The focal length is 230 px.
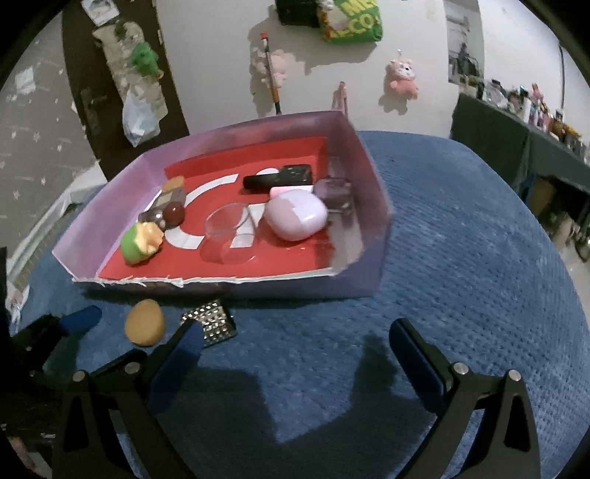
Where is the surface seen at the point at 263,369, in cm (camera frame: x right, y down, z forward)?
(-1.9, 6.7, 12.1)

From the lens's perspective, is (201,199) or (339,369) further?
(201,199)

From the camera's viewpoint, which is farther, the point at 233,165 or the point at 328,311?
the point at 233,165

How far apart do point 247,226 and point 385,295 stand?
11.7 cm

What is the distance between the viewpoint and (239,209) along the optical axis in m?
0.189

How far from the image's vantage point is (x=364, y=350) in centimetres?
12.0

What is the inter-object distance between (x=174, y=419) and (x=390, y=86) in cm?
155.1

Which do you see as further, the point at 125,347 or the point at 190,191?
the point at 190,191

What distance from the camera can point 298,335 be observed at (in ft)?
0.435

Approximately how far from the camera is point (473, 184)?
0.217 metres

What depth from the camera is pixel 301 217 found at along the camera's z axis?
167 millimetres

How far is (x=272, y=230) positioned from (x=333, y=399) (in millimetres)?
143

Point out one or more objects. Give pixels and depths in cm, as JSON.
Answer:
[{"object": "studded cylinder", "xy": [212, 321], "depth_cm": 13.3}, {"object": "disc", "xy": [145, 321], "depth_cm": 13.4}]

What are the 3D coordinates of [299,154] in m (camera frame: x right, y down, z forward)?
(0.005, -0.134, 0.277)

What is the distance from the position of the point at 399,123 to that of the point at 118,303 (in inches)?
61.35

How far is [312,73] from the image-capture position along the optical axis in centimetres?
99.3

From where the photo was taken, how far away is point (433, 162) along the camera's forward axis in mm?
261

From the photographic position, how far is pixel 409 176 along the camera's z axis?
0.781 ft
